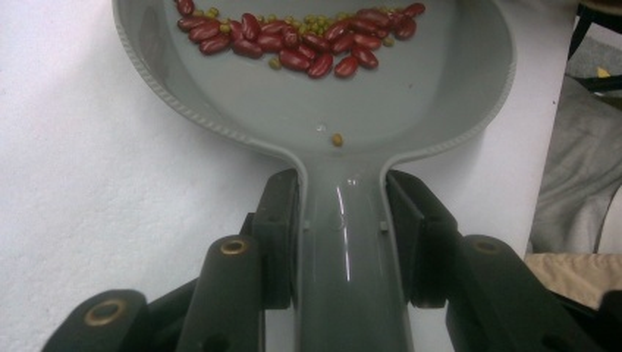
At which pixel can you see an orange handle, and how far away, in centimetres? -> No orange handle in view.
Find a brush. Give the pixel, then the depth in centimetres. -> Can't see any brush.
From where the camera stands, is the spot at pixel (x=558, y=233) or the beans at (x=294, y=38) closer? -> The beans at (x=294, y=38).
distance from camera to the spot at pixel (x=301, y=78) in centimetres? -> Roughly 15.3 cm.
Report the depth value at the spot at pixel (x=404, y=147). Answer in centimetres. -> Roughly 12.0 cm.
